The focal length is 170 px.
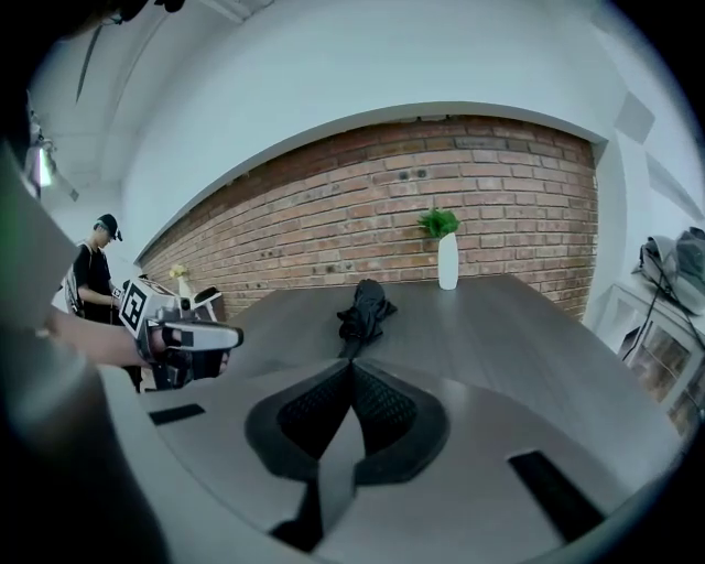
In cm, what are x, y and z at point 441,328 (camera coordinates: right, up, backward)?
(22.7, -13.2, -38.6)

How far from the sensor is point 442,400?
0.053 m

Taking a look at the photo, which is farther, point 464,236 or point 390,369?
point 464,236

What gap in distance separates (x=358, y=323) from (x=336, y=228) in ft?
1.633

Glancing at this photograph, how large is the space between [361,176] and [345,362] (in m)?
0.723

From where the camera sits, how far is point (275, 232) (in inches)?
32.38

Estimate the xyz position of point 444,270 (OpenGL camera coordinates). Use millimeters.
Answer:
(340, 26, -568)

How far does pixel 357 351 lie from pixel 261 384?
1.060 feet

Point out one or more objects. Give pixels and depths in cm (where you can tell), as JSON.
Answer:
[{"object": "umbrella", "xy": [362, 312], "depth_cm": 40.6}, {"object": "person", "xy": [94, 277]}]

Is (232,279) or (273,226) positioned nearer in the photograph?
(273,226)

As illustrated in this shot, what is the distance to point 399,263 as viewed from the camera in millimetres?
716

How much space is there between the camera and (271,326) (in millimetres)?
536

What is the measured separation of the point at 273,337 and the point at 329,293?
0.330 metres

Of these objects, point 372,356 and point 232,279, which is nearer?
point 372,356

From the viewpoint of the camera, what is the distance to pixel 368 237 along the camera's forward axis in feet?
2.341

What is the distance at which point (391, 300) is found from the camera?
0.589 meters

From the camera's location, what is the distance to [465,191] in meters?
0.554

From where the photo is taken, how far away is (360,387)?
9.3cm
